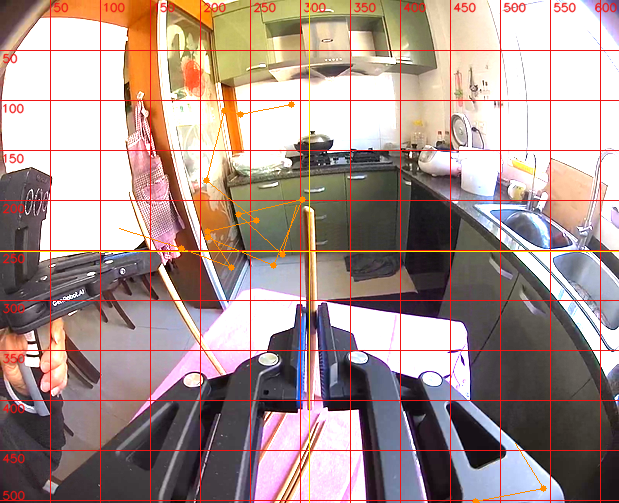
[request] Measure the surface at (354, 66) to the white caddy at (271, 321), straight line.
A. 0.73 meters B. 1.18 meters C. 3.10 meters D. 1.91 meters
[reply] D
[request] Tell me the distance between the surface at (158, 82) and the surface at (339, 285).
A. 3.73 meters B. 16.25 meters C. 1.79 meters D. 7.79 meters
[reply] C
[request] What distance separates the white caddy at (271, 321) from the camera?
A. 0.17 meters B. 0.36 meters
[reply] B
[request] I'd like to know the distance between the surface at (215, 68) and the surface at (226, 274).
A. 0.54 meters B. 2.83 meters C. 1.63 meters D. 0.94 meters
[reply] C
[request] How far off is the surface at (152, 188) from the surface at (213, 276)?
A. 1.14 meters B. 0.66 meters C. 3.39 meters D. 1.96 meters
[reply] B
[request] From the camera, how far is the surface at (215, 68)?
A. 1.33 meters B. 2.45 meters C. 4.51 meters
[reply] A
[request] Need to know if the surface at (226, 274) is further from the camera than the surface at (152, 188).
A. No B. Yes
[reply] B
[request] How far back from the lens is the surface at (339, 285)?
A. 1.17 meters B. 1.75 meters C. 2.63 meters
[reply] B
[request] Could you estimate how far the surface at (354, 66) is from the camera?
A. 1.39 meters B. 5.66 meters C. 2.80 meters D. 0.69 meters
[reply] A
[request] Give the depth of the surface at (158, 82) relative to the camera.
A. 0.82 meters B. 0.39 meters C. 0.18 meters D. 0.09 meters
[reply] A
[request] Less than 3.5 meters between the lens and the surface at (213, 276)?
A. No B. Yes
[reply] B
